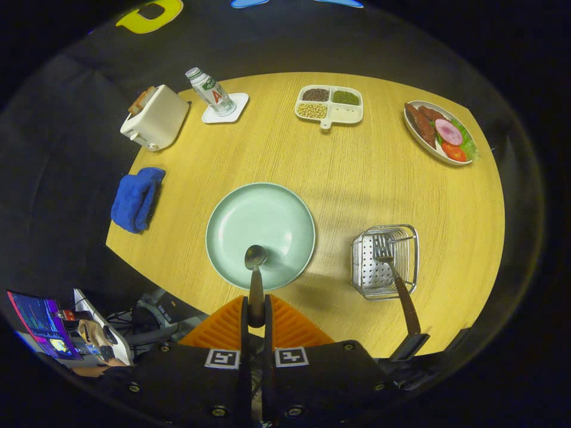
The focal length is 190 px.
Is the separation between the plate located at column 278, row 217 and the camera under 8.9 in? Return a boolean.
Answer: false
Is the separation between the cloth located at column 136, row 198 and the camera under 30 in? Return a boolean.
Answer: true
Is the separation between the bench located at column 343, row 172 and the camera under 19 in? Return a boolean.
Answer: true
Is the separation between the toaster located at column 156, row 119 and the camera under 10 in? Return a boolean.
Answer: false
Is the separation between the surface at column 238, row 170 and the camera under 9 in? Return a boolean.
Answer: false
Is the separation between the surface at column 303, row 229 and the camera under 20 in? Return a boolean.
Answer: true
